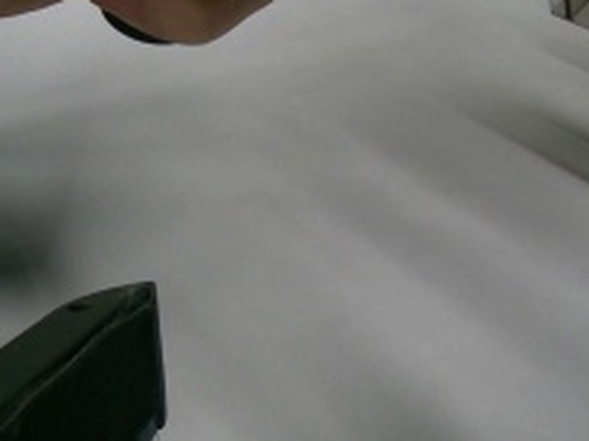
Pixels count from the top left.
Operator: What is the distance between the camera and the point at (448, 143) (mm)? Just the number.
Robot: 207
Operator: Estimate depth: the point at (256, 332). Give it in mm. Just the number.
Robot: 192
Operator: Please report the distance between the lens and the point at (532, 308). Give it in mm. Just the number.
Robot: 162
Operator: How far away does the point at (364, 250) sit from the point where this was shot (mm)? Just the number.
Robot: 194
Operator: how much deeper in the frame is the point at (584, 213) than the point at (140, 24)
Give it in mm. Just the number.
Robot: 25
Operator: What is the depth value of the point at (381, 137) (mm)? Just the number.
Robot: 221
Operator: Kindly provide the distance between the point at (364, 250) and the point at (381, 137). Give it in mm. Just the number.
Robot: 47
